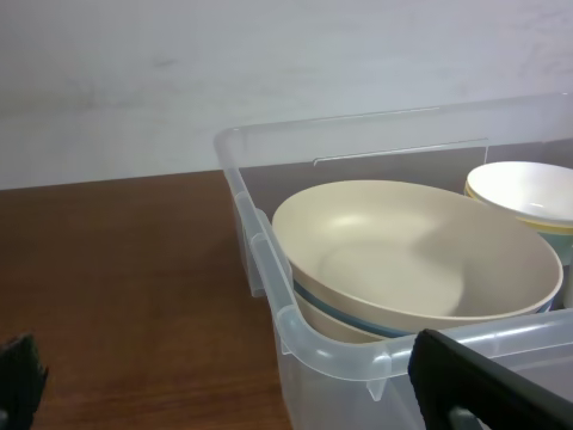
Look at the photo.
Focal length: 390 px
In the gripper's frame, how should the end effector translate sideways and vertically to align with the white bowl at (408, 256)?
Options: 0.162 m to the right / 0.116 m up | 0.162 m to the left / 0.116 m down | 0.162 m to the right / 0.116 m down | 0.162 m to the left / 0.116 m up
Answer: 0.162 m to the right / 0.116 m down
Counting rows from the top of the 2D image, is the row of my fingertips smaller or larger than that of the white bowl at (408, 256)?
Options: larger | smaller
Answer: larger
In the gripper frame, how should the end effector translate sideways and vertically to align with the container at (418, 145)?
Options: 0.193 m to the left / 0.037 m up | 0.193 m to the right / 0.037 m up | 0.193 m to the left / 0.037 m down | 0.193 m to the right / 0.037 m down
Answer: 0.193 m to the right / 0.037 m down
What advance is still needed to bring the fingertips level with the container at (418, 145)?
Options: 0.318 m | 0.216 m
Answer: 0.318 m
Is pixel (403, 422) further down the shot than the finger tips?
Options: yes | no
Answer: yes
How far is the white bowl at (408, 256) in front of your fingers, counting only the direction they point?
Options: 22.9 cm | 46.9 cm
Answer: 22.9 cm
